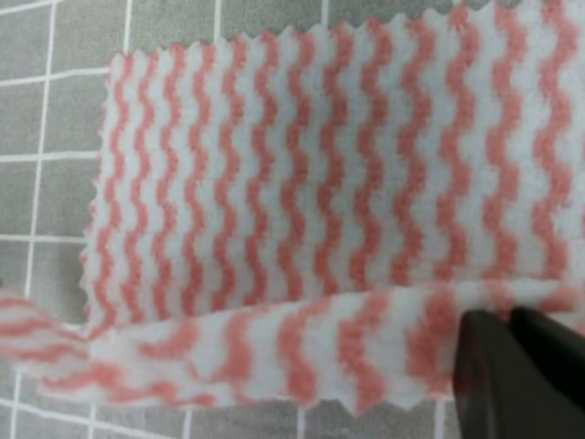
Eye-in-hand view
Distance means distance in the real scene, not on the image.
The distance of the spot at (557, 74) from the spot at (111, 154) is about 17 cm.
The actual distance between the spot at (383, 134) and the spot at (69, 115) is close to 15 cm.
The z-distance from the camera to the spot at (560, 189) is 17 cm.
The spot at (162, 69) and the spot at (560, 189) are 16 cm apart.
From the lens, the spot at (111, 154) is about 24 cm away.
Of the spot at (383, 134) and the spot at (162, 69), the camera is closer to the spot at (383, 134).
